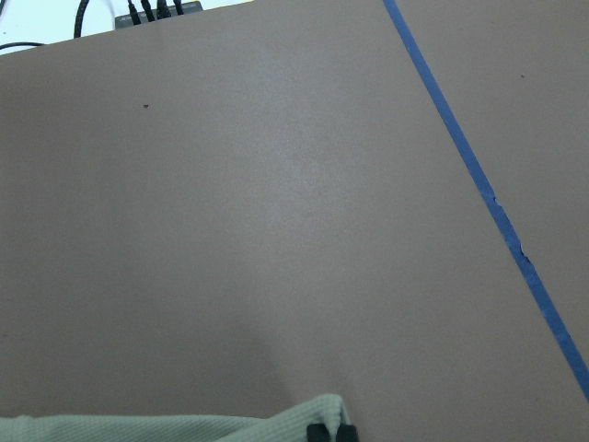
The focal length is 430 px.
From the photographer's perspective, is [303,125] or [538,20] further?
[538,20]

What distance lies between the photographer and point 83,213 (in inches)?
11.12

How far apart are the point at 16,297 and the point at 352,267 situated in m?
0.210

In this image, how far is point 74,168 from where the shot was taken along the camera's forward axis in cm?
29.4

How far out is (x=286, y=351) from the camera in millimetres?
256

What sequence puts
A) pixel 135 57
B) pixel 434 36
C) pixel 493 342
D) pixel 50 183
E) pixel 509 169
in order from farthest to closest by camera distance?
pixel 434 36
pixel 135 57
pixel 509 169
pixel 50 183
pixel 493 342

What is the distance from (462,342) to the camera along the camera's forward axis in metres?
0.264

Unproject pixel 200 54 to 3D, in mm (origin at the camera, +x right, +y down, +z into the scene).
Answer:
(-75, -130, 335)

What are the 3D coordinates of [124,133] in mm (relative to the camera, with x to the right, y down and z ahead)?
(-123, -62, 306)

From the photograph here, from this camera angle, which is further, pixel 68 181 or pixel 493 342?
pixel 68 181

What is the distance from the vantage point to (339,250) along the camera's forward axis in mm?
282

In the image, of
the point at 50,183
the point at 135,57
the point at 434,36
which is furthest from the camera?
the point at 434,36

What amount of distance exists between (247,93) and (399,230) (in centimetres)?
15.3

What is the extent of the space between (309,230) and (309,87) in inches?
4.60

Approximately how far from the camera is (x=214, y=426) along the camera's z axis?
237 millimetres

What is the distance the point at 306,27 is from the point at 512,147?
0.615 ft

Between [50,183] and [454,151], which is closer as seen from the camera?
[50,183]

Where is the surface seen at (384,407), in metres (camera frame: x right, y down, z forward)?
(0.052, 0.110, 0.248)

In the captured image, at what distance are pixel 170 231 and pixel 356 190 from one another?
129mm

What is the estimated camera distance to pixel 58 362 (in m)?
0.248

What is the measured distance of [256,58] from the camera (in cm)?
33.6

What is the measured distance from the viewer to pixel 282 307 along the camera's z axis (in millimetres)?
266

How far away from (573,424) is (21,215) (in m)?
0.368
